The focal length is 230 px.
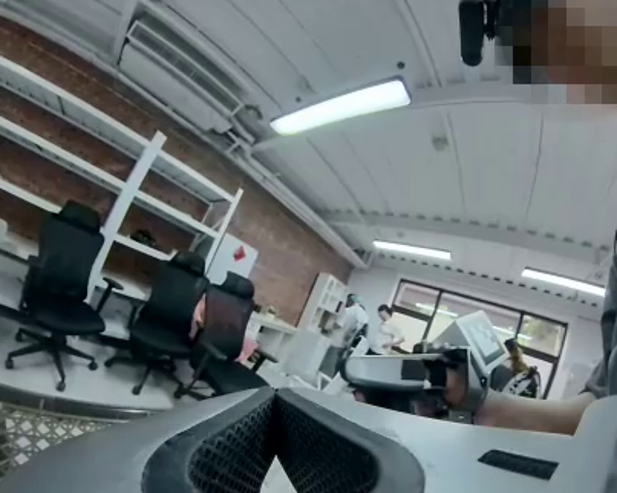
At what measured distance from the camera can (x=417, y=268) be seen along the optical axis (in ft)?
15.00

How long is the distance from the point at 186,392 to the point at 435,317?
4.41 m

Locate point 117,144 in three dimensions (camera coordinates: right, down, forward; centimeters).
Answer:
(-180.9, -107.3, 173.7)

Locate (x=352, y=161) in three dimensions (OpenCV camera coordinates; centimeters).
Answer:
(51.6, -96.7, 263.2)

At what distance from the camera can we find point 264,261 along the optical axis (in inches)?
134.57

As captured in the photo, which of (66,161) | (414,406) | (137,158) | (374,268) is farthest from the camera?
(374,268)

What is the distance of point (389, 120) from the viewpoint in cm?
190.5

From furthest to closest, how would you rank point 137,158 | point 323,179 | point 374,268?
point 374,268 → point 323,179 → point 137,158

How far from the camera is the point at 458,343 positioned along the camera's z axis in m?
0.22

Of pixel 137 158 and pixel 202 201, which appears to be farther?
pixel 202 201

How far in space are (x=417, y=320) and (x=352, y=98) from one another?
13.750 ft

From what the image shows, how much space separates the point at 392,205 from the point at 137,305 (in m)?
3.13

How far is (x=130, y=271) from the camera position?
2.00 metres

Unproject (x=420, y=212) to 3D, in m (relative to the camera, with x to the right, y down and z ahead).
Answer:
(1.458, -0.463, 2.981)

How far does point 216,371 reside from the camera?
1263 mm

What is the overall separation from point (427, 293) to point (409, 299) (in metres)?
0.38

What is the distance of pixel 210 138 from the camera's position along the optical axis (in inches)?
96.68

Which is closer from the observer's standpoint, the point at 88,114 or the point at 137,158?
the point at 88,114

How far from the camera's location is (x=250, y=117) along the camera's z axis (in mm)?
2431

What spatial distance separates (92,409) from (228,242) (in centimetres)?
207.9

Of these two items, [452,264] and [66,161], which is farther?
[452,264]

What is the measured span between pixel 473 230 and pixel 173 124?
3.67m

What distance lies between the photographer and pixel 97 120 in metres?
1.30
